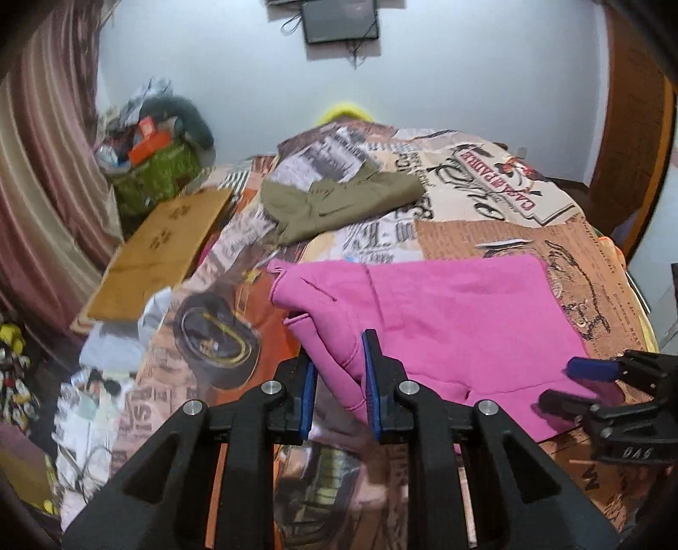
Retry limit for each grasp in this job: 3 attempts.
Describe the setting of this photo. It is a cluttered bedroom with a bed in the middle.
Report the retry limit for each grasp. 3 attempts
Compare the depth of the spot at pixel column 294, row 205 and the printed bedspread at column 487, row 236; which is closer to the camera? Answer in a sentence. The printed bedspread at column 487, row 236 is nearer the lens.
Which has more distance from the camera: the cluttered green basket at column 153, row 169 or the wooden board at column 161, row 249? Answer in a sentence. I'd go with the cluttered green basket.
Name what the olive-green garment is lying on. the printed bedspread
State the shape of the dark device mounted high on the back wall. roughly rectangular
